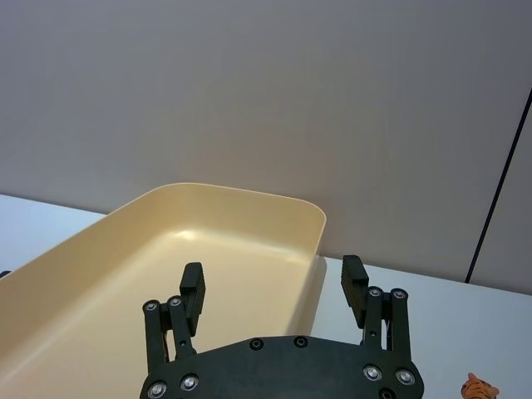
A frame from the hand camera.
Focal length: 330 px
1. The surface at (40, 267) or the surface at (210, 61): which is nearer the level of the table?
surface at (40, 267)
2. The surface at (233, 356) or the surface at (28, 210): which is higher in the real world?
surface at (233, 356)
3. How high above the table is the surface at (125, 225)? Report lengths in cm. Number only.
5.6
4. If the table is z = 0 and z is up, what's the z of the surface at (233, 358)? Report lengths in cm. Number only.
20.8
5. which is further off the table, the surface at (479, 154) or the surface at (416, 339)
surface at (479, 154)
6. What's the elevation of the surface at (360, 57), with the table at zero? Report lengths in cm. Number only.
25.9
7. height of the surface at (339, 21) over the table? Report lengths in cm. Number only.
29.3
